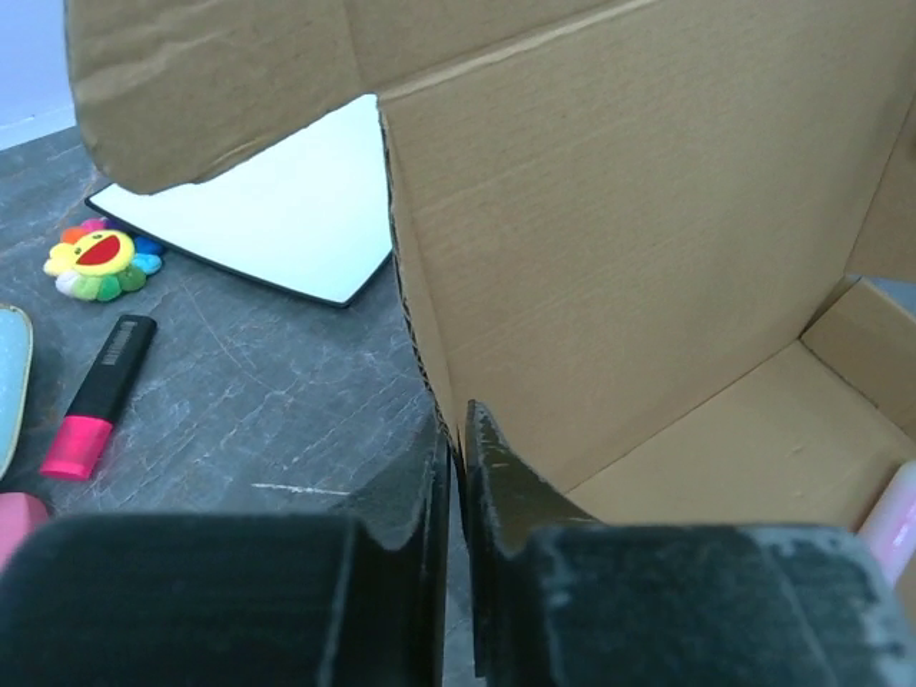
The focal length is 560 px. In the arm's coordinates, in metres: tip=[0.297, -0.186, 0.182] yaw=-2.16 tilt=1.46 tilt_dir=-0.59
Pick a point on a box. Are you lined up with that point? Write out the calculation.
Box: pixel (650, 192)
Spot straight below the gripper: (465, 560)
Error right in the picture ≈ 0.061 m
Error up in the picture ≈ 0.074 m
Picture right, in the arm's axes = (cos(yaw), sin(yaw)) = (cos(-2.16), sin(-2.16)) = (-0.556, -0.831)
Picture up, in the arm's axes = (-sin(yaw), cos(yaw)) = (0.831, -0.556)
Move = error right × picture right + error up × picture up = 0.061 × (-0.556, -0.831) + 0.074 × (0.831, -0.556) = (0.028, -0.092) m
Goal = tip + move = (0.297, -0.186) + (0.028, -0.092) = (0.325, -0.278) m
Length of the move = √(0.028² + (-0.092)²) = 0.096 m
Lined up (within 0.02 m)? 0.096 ≥ 0.02, so no
